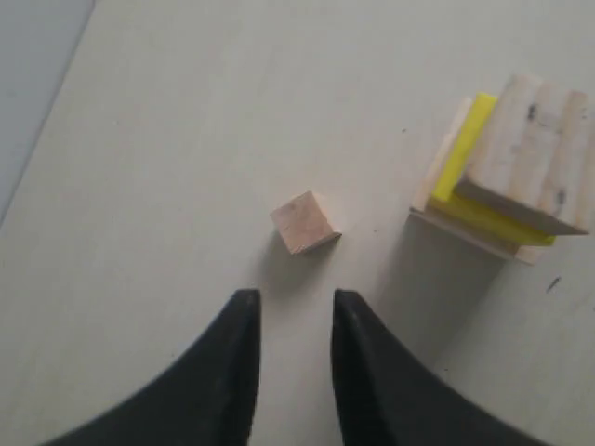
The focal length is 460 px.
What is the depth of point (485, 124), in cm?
19.2
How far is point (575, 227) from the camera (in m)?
0.175
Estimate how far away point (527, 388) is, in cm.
34.0
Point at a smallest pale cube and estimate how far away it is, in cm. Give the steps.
Position in the image: (304, 228)
Endpoints: (292, 200), (316, 246)
Size in the image = sqrt((316 - 292)**2 + (246 - 200)**2) = 52 px
Real size ~ 4.0 cm
Depth = focal length * real size / size in the image = 460 * 4.0 / 52 = 35.4 cm
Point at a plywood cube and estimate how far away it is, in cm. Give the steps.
Position in the image: (530, 169)
Endpoints: (517, 220), (575, 91)
Size in the image = sqrt((575 - 517)**2 + (220 - 91)**2) = 141 px
Real size ~ 5.6 cm
Depth = focal length * real size / size in the image = 460 * 5.6 / 141 = 18.3 cm
